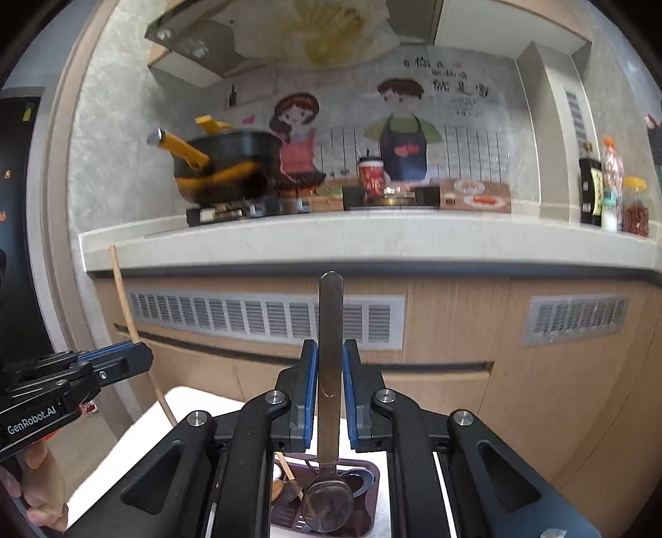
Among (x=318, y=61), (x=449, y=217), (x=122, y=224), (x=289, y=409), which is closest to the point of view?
(x=289, y=409)

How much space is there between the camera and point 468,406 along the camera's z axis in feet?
1.136

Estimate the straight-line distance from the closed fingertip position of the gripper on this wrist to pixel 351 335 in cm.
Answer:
23.2

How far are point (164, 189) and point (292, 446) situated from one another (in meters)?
1.001

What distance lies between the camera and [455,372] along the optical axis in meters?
0.346

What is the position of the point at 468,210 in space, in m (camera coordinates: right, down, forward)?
(0.483, -0.243, 0.765)

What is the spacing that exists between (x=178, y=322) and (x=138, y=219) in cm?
50.0

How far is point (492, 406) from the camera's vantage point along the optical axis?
337 millimetres

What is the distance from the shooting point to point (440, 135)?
2.339 ft

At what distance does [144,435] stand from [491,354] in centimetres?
60.7

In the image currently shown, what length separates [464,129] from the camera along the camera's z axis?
683mm

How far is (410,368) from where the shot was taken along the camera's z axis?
363 mm

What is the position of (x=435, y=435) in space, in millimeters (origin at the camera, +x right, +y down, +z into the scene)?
(35, 50, 67)

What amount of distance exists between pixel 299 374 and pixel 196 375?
19.33 inches

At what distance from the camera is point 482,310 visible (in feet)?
1.000

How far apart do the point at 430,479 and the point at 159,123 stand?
110.2cm

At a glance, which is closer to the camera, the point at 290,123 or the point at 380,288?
the point at 380,288

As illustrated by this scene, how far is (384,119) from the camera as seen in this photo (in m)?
0.741

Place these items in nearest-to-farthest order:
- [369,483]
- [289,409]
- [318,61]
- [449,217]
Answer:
[289,409] → [369,483] → [449,217] → [318,61]

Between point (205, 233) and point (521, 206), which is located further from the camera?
point (521, 206)

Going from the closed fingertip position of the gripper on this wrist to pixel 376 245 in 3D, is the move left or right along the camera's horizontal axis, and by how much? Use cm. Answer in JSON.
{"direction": "right", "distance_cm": 5.3}

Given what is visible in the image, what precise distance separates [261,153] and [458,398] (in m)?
0.664

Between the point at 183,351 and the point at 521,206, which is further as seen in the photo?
the point at 521,206

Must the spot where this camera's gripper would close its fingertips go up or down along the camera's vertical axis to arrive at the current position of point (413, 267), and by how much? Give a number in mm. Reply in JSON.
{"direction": "up", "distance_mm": 54}

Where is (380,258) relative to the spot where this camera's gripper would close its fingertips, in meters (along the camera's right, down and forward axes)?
(0.059, -0.063, 0.165)

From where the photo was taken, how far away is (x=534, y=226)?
0.235 meters

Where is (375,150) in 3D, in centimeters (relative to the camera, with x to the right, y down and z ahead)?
(15.6, -44.8, 78.2)
